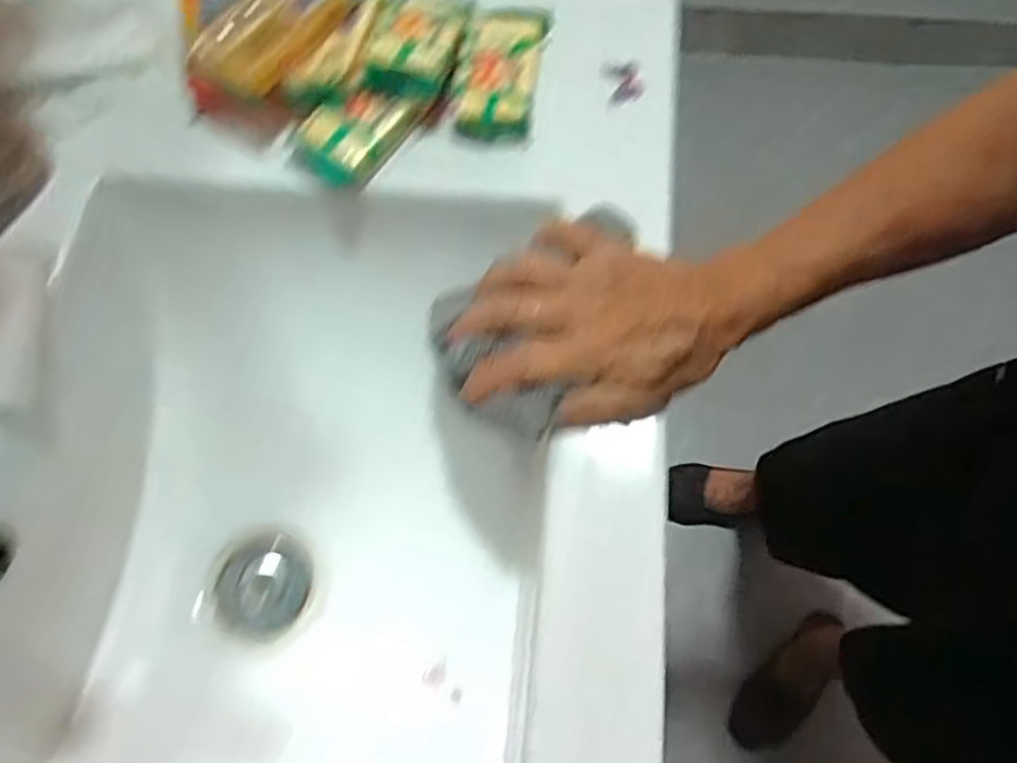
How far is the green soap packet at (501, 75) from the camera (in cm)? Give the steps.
Edge pixels: (512, 8), (484, 142)
Actual size ~ 8.6 cm
Size in the image = sqrt((512 - 484)**2 + (142 - 8)**2) = 137 px
Focal length ~ 740 px
Depth = focal length * actual size / size in the image = 740 * 8.6 / 137 = 46.5 cm
